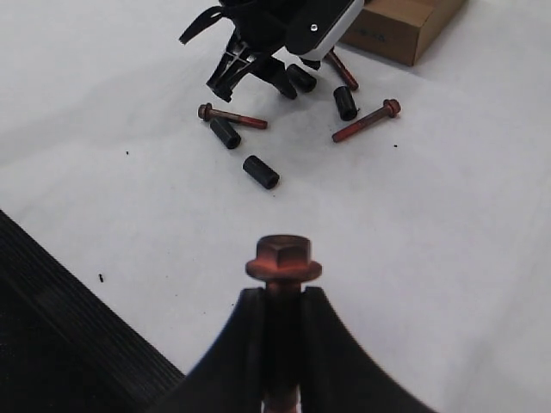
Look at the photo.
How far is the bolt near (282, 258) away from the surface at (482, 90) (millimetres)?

Measured in 3D, the distance from the bolt near (282, 258) to the surface at (482, 90) is 401 mm.

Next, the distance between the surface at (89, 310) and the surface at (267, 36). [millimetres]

A straight line from the surface at (89, 310) to the surface at (267, 36) would be 271 mm long.

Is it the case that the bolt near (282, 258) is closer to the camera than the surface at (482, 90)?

Yes

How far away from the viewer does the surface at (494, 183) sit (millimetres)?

The distance from the camera to the surface at (494, 183) is 372 mm.

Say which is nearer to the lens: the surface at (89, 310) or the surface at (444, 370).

Between the surface at (444, 370) and the surface at (89, 310), the nearer to the camera turns out to be the surface at (444, 370).

